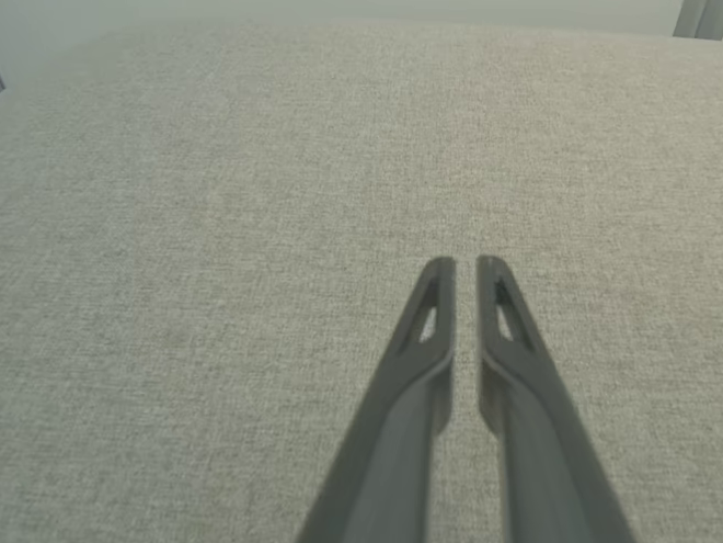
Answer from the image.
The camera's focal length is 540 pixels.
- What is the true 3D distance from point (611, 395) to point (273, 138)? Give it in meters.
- 0.200 m
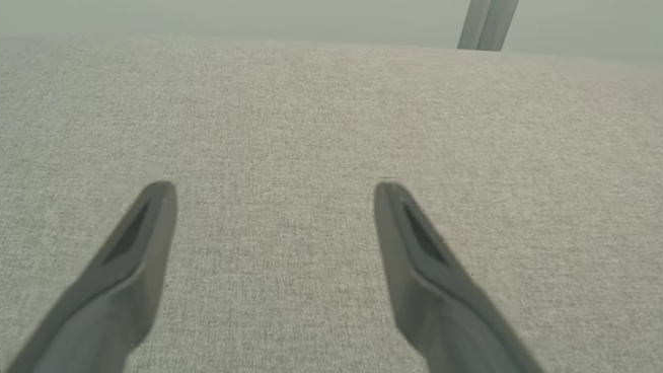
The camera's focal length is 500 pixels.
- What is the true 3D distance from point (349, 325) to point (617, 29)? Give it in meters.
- 0.787 m
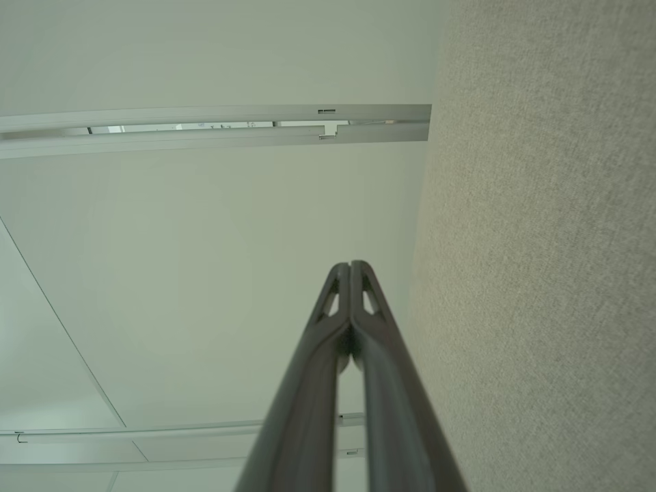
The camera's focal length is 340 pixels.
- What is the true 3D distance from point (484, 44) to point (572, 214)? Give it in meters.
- 0.161 m
